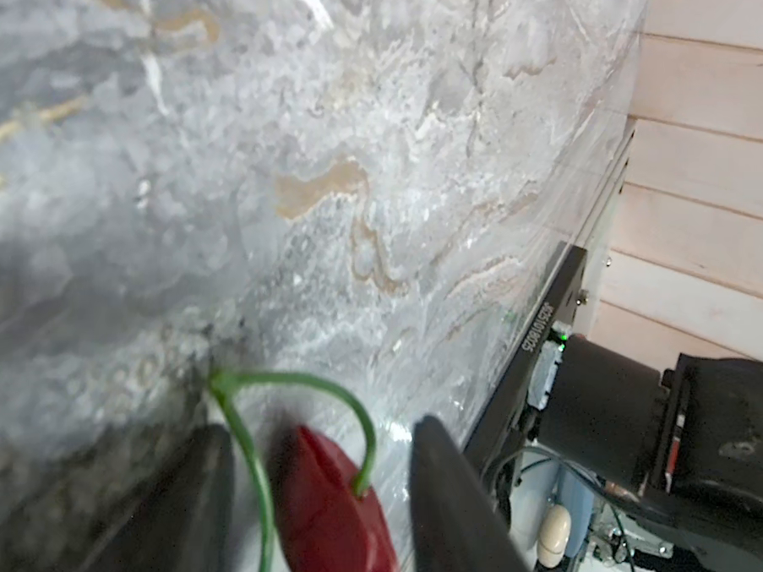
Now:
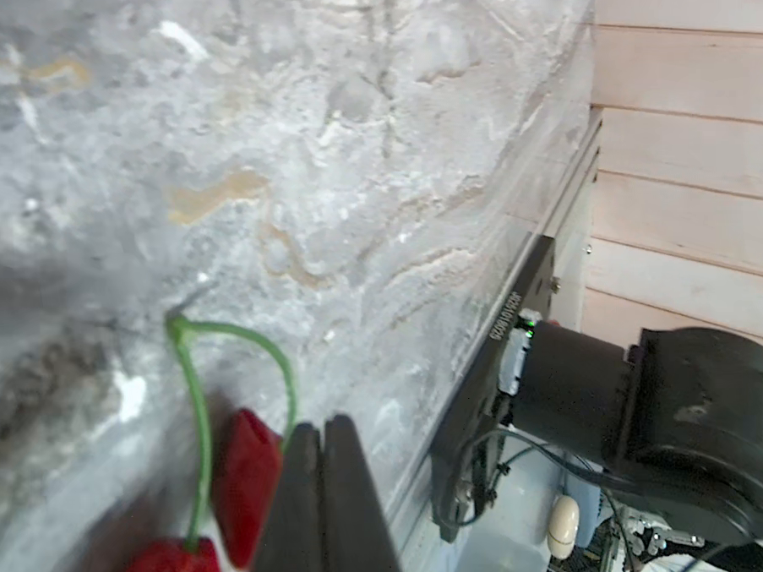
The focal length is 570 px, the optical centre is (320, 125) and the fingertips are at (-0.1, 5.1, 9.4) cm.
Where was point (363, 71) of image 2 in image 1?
[463, 59]
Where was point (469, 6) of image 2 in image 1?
out of view
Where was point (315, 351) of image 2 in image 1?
[383, 361]
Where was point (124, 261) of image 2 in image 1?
[228, 259]
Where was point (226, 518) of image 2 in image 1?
[294, 553]
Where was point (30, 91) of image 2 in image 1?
[158, 48]
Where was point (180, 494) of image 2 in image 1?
[248, 527]
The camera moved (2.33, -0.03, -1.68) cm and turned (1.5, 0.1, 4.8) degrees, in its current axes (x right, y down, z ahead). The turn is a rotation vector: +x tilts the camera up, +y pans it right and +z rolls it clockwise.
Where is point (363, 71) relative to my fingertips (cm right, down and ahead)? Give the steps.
Match in image 1: (463, 59)
Lens distortion: small
With the camera's turn undone = (463, 59) rotated by (-1.5, -0.1, -4.8) degrees = (456, 62)
Parallax in x = 456 - 363 = 93 px
Pixels from centre = 456 - 320 = 136 px
Depth = (focal length × move right - pixels from centre × move ahead) / parallax = (570 × 2.33 - 136 × (-1.68)) / 93 = (1328.1 - (-228.48)) / 93 = 1556.58 / 93 = 16.7 cm
Right of the camera = (x - centre x) × depth / focal length = (363 - 320) × 16.7 / 570 = 1.3 cm
Down from the camera = (y - centre y) × depth / focal length = (71 - 125) × 16.7 / 570 = -1.6 cm
From the fingertips = (right, down, depth) - fingertips = (1.3, -1.6, 16.7) - (-0.1, 5.1, 9.4) = (1.4, -6.7, 7.3) cm
Between the fingers? no
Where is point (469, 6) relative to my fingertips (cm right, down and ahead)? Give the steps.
Match in image 1: out of view, so can't triangulate
Estimated depth ≈ 23.0 cm
Right of the camera ≈ 6.0 cm
Down from the camera ≈ -4.5 cm
From the fingertips = (right, down, depth) - fingertips = (6.0, -4.5, 23.0) - (-0.1, 5.1, 9.4) = (6.1, -9.6, 13.6) cm
Between the fingers? no
